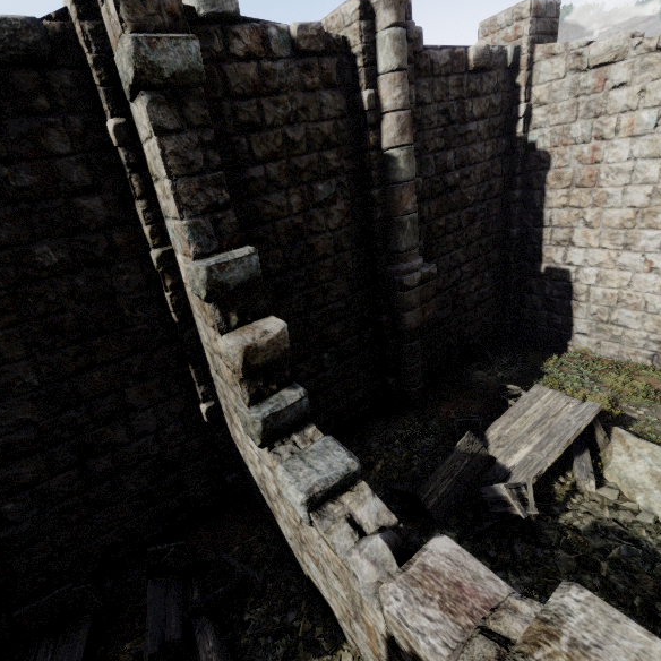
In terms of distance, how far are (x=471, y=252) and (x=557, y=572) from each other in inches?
287

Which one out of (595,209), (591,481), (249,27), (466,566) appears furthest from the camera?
(595,209)

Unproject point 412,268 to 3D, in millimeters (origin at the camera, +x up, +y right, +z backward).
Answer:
(1295, 1714, -7720)

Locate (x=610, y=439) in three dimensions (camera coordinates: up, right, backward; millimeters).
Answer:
(-1990, 5072, -6725)

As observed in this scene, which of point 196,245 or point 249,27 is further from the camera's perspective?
point 249,27

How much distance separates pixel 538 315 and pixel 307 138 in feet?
27.6

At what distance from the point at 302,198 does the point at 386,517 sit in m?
5.35

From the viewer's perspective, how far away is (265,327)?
464cm

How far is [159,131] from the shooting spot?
13.6ft

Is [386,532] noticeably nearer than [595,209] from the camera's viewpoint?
Yes

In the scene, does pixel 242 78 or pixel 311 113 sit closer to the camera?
pixel 242 78

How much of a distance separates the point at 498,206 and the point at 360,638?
1002cm

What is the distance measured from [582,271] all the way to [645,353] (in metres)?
2.45

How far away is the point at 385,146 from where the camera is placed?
699cm

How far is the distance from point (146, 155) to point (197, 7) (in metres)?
2.24

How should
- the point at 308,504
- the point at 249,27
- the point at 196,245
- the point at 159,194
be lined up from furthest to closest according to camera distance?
1. the point at 249,27
2. the point at 159,194
3. the point at 196,245
4. the point at 308,504

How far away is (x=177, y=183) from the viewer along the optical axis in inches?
171

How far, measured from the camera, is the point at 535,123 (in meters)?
9.27

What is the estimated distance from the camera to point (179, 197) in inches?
172

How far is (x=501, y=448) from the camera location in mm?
6851

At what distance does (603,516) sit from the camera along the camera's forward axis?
5.66 metres

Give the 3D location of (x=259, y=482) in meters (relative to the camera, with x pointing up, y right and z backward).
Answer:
(-2.47, -1.16, -5.81)

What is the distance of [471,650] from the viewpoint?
2.48m
